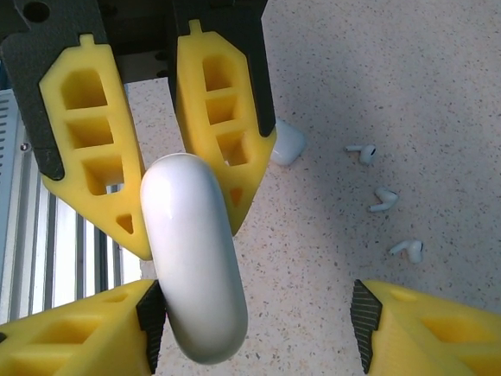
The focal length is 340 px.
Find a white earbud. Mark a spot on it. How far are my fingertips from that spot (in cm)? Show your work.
Where the fingertips would meet: at (258, 297), depth ≈ 9.3 cm
White earbud: at (389, 198), depth ≈ 34.4 cm
Ahead = object depth - fingertip depth = 34.4 - 9.3 = 25.1 cm
Right of the fingertips ≈ 13.7 cm
Down from the fingertips ≈ -0.8 cm
Total distance = sqrt(ahead^2 + right^2 + down^2) = sqrt(25.1^2 + 13.7^2 + (-0.8)^2) = 28.6 cm
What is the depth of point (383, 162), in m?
0.38
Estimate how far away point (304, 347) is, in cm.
30.0
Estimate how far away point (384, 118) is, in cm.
39.9
